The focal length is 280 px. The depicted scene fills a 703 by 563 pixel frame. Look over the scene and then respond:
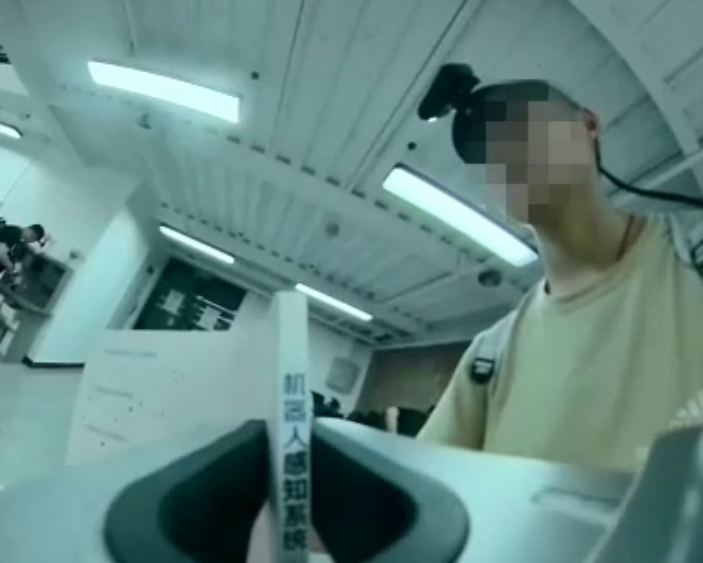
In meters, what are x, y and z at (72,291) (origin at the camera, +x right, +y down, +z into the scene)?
(-3.014, 0.105, 2.069)

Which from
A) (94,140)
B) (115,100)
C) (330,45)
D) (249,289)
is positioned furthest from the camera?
(249,289)

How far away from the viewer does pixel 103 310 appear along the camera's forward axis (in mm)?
2883

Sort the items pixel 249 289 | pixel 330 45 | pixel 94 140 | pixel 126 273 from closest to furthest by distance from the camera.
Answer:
pixel 330 45, pixel 94 140, pixel 126 273, pixel 249 289

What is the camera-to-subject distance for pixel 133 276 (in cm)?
348.1

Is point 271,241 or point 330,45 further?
point 271,241

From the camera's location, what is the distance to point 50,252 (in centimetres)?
192.9

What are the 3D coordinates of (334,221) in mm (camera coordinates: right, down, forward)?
(-163, -607, 2821)

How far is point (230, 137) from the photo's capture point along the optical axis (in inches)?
80.18

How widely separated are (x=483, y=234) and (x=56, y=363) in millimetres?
4463

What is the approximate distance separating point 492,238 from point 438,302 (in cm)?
197.4

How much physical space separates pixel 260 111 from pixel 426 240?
5.801 feet

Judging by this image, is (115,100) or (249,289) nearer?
(115,100)

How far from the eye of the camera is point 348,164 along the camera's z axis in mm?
2102

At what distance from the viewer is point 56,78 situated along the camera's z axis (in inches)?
54.26

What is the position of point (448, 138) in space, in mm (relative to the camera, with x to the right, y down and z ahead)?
(641, -883, 1699)

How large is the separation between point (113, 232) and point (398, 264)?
136.31 inches

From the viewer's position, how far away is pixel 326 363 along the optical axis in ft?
16.281

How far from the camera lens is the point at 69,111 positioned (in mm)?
1704

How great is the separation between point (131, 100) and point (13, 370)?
113.50 inches

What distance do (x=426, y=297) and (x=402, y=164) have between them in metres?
2.406

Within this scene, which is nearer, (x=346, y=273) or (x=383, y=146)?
(x=383, y=146)

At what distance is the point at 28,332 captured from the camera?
1.586m
